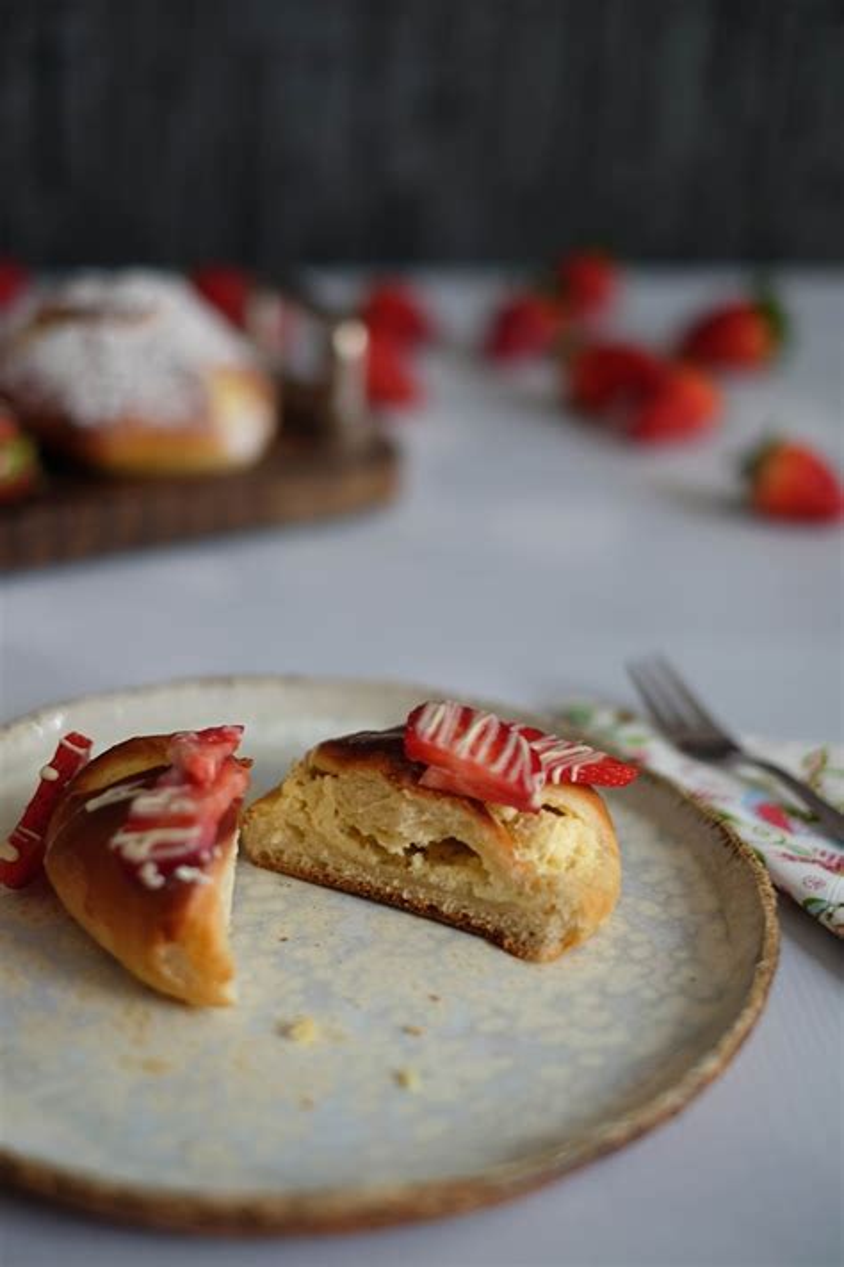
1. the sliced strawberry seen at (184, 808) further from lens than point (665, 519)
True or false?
false
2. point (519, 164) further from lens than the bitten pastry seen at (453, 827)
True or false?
true
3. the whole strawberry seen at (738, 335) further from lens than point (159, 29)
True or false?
false
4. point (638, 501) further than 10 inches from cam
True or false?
true
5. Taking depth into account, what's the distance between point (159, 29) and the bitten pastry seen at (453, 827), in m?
0.749
